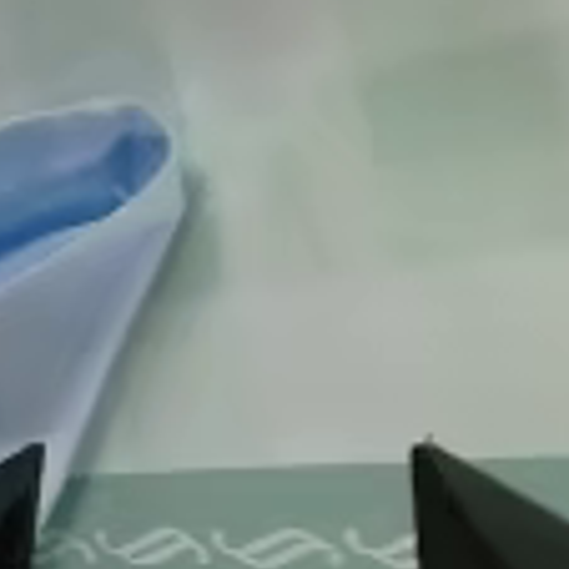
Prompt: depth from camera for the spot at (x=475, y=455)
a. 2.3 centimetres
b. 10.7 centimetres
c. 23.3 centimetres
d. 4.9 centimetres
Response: c. 23.3 centimetres

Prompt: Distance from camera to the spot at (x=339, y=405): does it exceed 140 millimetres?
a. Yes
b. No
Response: a. Yes

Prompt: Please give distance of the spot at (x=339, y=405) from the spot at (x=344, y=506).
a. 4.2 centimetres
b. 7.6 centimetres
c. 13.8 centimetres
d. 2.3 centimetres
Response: d. 2.3 centimetres

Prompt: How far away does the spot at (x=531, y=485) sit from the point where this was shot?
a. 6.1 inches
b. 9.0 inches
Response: b. 9.0 inches

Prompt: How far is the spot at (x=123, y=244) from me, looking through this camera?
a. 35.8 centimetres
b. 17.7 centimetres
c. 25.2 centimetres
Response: c. 25.2 centimetres

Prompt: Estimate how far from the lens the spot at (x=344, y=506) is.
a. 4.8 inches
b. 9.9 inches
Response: b. 9.9 inches

